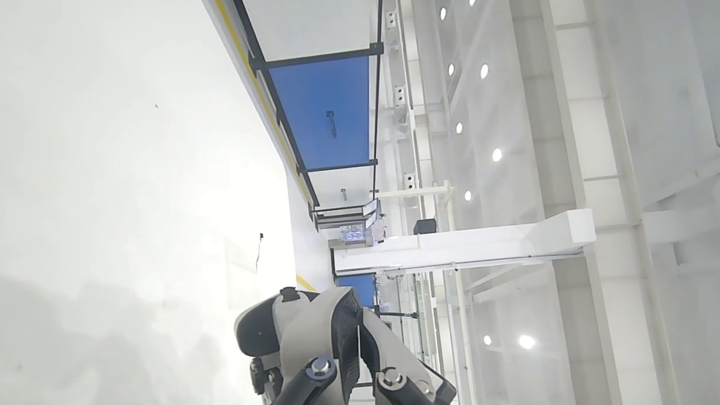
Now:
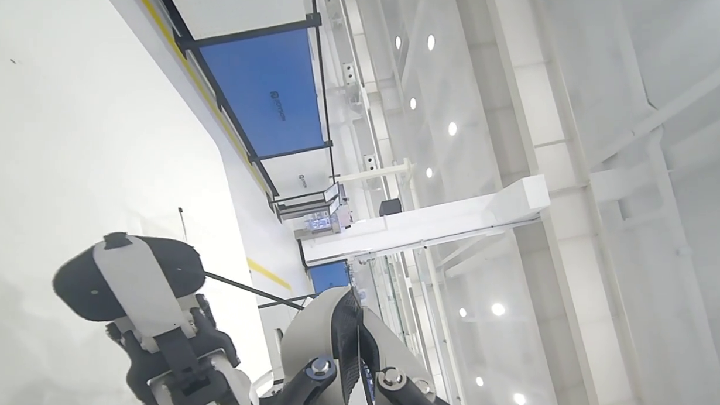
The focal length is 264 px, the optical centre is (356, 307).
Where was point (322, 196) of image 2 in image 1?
[360, 210]
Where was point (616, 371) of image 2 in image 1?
out of view
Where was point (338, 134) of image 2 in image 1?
[382, 152]
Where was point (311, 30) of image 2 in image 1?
[372, 57]
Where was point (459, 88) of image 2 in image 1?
[509, 117]
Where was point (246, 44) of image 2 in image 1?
[309, 66]
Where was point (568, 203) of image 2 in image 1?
[616, 241]
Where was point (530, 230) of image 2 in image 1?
[571, 264]
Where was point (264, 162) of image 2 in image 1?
[310, 174]
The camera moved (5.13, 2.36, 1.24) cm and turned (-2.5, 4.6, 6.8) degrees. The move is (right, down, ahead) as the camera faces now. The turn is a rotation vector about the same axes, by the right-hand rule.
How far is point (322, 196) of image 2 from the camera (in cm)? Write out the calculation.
In image 1: (360, 210)
Lens distortion: small
Without the rotation = (360, 210) rotated by (2.5, -4.6, -6.8) degrees = (326, 198)
Parallax in x = 326 - 322 = 4 px, too small to triangulate
Depth by eye ≈ 411.6 cm
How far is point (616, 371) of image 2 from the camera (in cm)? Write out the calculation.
In image 1: out of view, so can't triangulate
Depth by eye ≈ 247.1 cm
